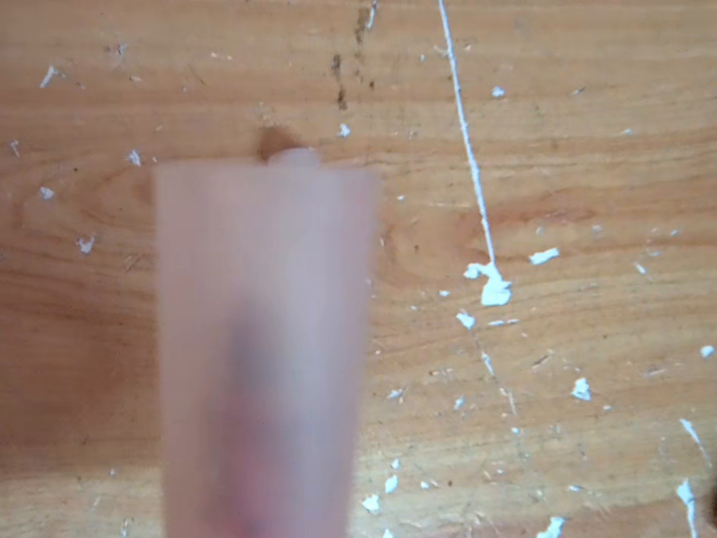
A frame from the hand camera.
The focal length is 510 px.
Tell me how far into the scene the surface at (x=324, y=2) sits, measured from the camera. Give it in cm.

17 cm

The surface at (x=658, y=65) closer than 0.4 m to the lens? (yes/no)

Yes

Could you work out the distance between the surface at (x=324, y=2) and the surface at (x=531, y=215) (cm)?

9 cm

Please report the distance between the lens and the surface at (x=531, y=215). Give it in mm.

191 mm

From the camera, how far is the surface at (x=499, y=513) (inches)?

7 in

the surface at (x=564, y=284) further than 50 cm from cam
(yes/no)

No

